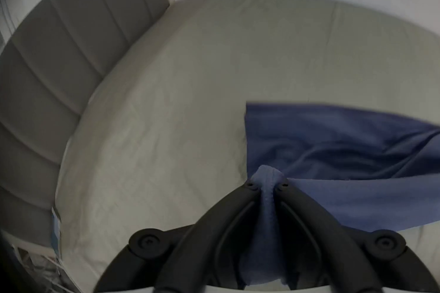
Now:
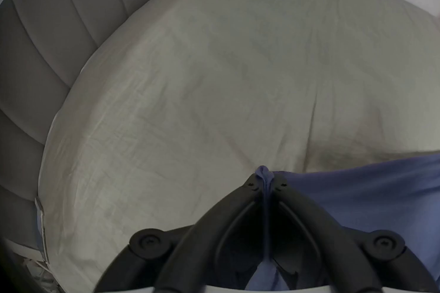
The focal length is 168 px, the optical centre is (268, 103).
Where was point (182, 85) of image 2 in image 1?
[169, 143]
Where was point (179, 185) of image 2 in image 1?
[168, 223]
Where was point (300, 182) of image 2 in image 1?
hidden
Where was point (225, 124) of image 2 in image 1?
[200, 183]
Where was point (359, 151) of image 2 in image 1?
hidden
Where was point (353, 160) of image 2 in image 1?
hidden
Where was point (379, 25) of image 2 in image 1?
[369, 66]
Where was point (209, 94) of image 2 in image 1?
[189, 155]
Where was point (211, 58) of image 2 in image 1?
[193, 117]
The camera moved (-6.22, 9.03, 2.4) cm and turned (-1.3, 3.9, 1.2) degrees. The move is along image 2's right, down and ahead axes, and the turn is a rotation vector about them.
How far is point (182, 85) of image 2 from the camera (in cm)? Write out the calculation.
Same point in image 1: (169, 143)
Lens distortion: too large to triangulate
Estimated depth ≈ 21.2 cm
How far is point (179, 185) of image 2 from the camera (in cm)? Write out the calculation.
Same point in image 1: (168, 223)
Lens distortion: too large to triangulate
Estimated depth ≈ 14.5 cm
